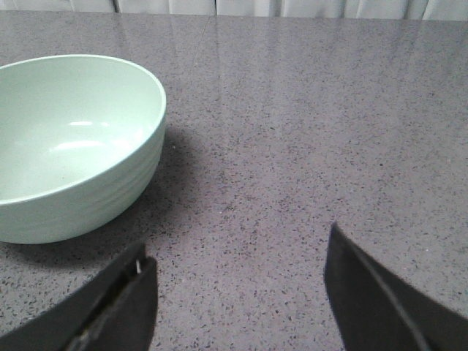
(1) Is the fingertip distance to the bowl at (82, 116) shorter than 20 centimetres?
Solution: No.
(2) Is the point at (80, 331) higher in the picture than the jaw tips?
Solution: No.
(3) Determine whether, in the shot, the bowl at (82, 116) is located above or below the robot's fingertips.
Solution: Above.
